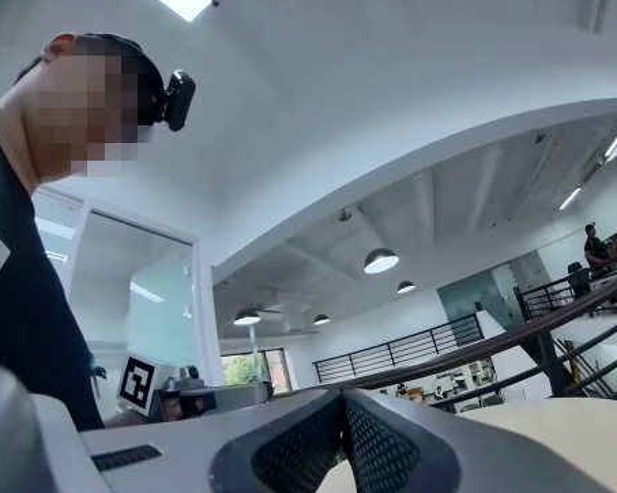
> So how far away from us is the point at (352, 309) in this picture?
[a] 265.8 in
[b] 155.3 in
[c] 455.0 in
a
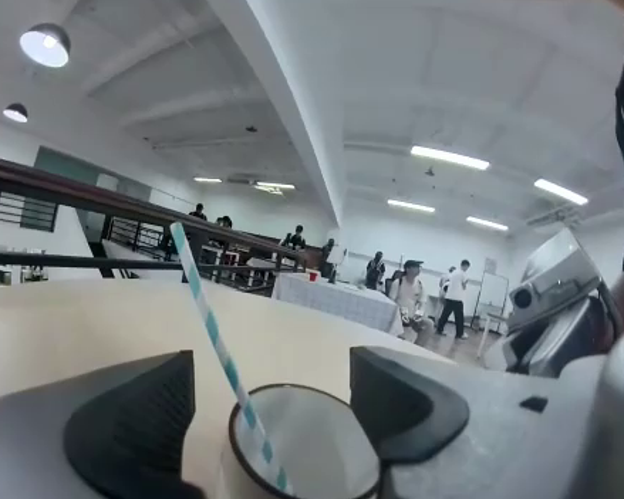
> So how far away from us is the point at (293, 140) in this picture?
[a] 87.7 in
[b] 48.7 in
a
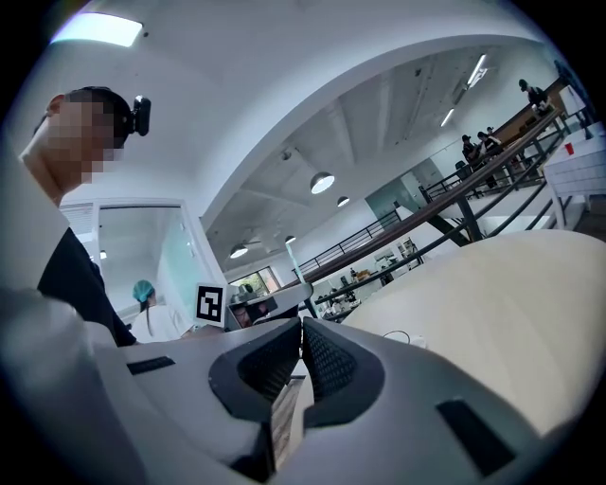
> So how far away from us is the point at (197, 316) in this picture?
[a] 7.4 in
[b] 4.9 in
a
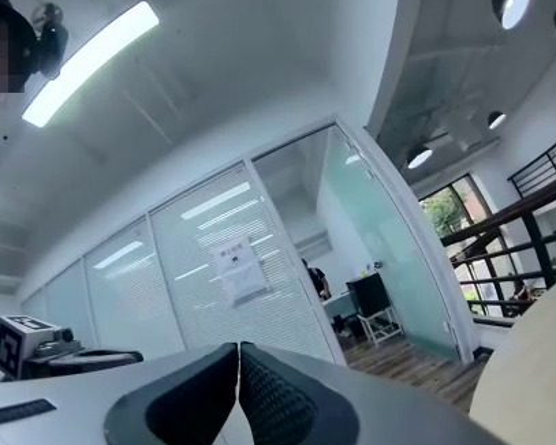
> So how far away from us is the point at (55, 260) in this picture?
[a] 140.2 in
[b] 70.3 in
b
